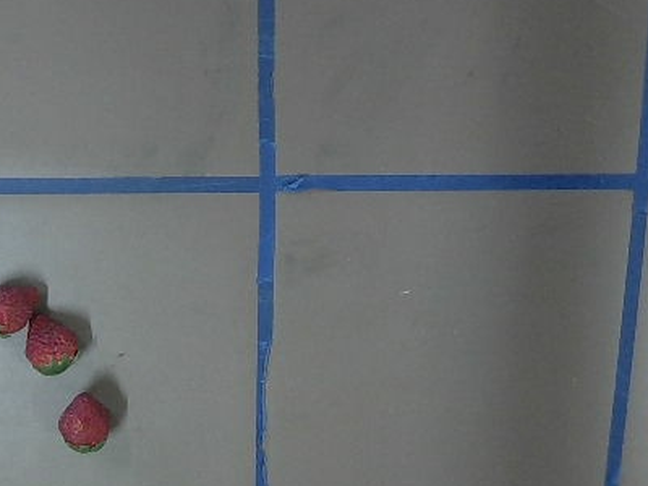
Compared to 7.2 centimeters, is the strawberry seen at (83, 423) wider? no
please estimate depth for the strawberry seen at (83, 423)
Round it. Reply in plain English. That's 46 centimeters.
